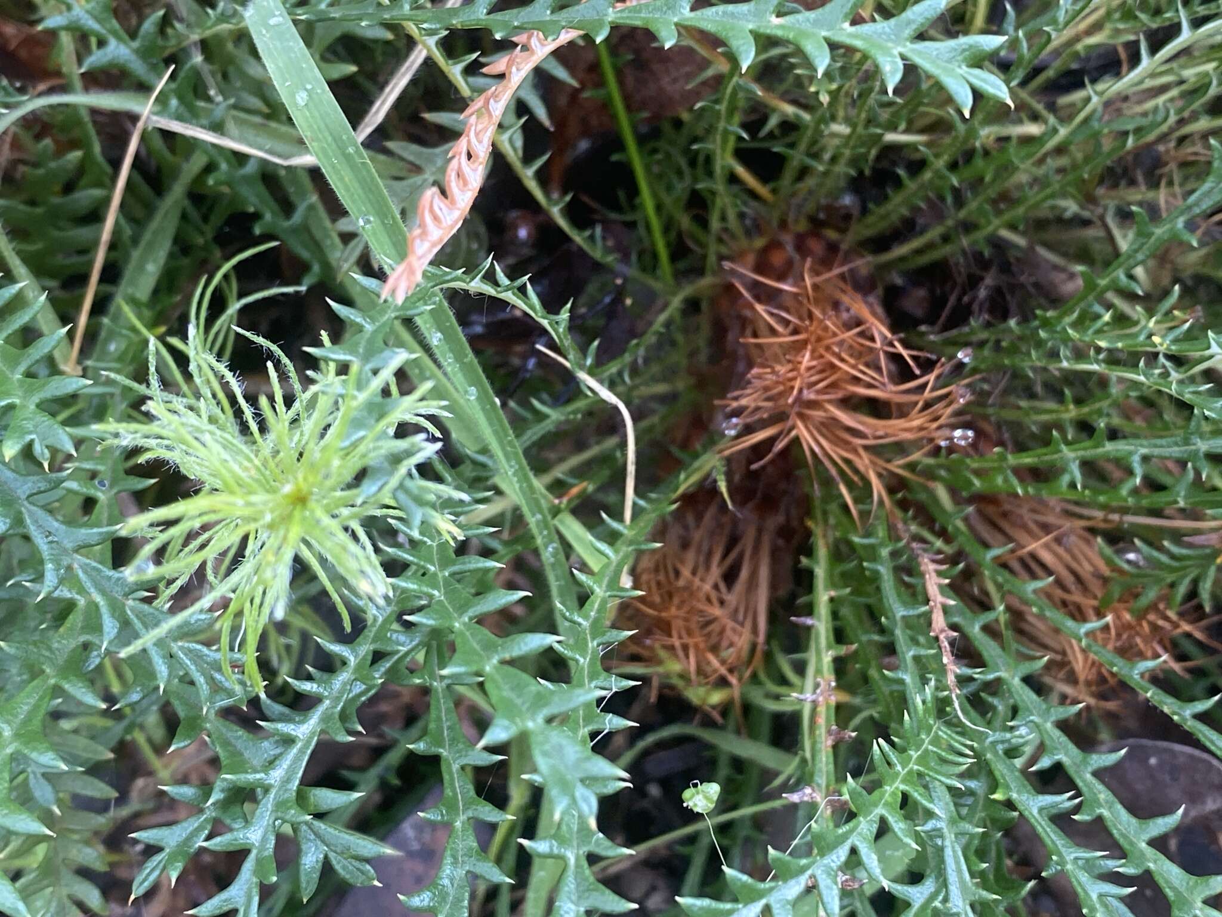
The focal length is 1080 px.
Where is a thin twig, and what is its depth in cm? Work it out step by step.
Position in the image: (111, 225)
Edge pixels: (67, 369), (170, 66)
Apparent size = √((170 - 67)² + (369 - 66)²) = 320 px
Actual size ≈ 7.0 cm
Depth = focal length · actual size / apparent size = 1080 · 7.0 / 320 = 23.6 cm
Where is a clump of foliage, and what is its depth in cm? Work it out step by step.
Position in the image: (276, 486)
Edge pixels: (126, 533), (434, 430)
Apparent size = √((434 - 126)² + (533 - 430)²) = 325 px
Actual size ≈ 4.7 cm
Depth = focal length · actual size / apparent size = 1080 · 4.7 / 325 = 15.6 cm
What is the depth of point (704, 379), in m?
0.293
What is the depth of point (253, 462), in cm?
15.7
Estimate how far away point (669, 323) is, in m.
0.295
